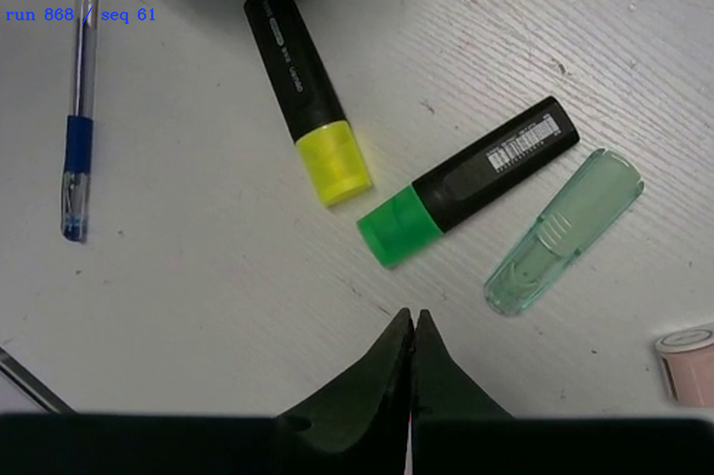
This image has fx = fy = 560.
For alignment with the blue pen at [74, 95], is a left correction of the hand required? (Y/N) Y
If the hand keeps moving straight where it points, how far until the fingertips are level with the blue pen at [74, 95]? That'd be 17.0 centimetres.
